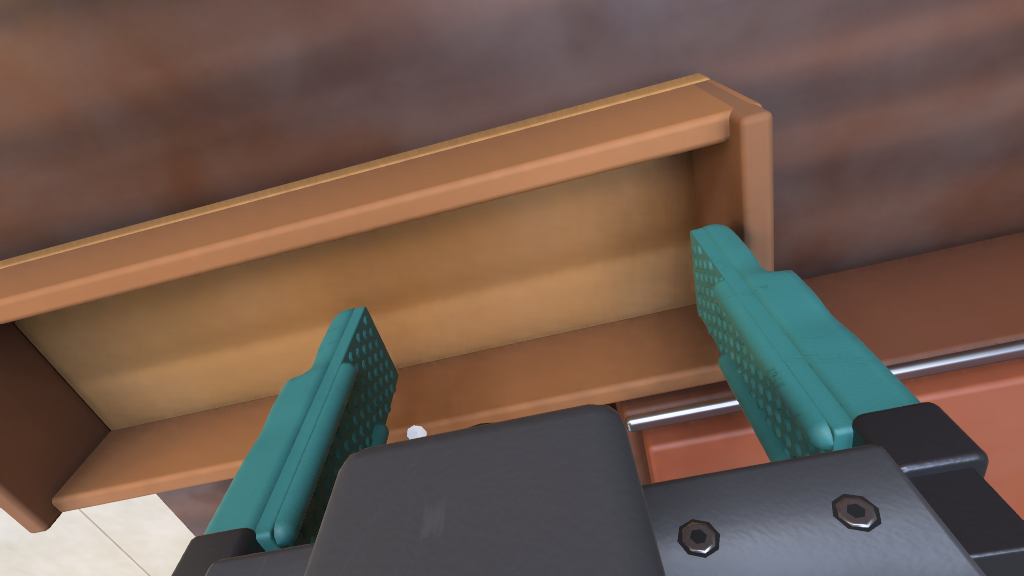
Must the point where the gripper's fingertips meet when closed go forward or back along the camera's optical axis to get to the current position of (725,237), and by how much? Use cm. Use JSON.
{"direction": "back", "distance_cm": 2.2}

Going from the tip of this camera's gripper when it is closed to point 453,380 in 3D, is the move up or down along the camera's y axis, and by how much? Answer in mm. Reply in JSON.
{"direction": "down", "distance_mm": 30}

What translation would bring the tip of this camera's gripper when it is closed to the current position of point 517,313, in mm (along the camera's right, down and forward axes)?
(-4, 4, 49)

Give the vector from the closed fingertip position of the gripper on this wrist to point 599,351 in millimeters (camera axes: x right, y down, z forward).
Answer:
(26, 18, 37)

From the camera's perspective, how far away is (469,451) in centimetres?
5.3

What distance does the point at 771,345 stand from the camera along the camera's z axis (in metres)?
0.100

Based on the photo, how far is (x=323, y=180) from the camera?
0.180 m

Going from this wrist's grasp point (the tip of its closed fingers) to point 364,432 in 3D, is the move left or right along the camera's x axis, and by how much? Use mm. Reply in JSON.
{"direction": "left", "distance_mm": 44}

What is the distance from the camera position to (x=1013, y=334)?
0.537ft

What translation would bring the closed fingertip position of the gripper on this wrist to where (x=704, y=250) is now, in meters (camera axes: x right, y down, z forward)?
(0.043, -0.016, -0.024)

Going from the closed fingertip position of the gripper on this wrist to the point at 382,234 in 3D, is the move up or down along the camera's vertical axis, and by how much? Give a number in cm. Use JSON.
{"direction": "up", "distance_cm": 2.5}

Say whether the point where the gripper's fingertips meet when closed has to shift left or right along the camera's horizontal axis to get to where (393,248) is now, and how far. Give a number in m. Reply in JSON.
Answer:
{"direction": "left", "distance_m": 0.049}

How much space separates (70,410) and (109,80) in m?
0.138

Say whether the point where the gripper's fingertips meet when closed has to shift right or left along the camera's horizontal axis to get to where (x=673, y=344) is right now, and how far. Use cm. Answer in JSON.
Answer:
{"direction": "right", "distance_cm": 5.1}

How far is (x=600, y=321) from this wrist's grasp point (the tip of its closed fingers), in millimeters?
59

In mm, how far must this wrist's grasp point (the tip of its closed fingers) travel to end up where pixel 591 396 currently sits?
43

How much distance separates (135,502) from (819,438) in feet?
6.390

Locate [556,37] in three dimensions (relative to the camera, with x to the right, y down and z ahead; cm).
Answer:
(1.4, -8.0, 16.8)

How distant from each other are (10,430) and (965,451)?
279 millimetres

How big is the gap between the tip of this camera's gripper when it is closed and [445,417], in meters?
0.057
